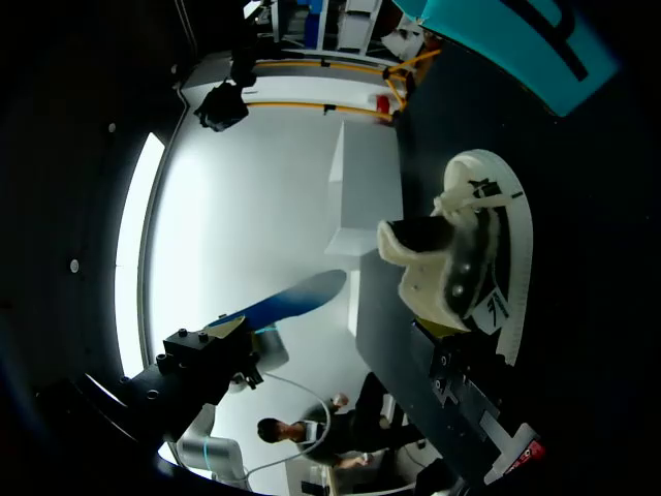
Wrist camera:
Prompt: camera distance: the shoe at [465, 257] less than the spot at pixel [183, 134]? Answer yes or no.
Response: Yes.

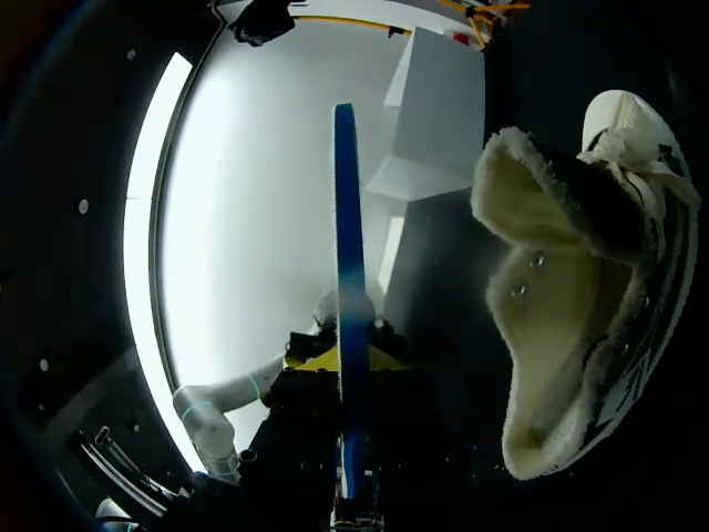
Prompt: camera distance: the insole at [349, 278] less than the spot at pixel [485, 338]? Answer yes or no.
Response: Yes.

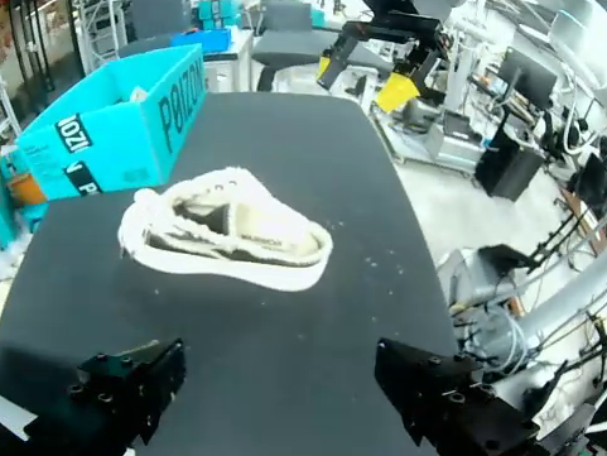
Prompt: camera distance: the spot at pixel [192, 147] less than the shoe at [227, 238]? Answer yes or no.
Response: No.

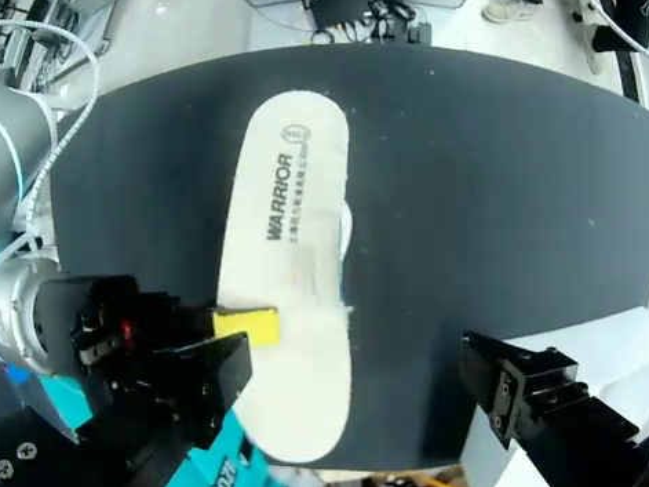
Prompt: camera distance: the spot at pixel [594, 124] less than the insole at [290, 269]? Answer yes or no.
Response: No.

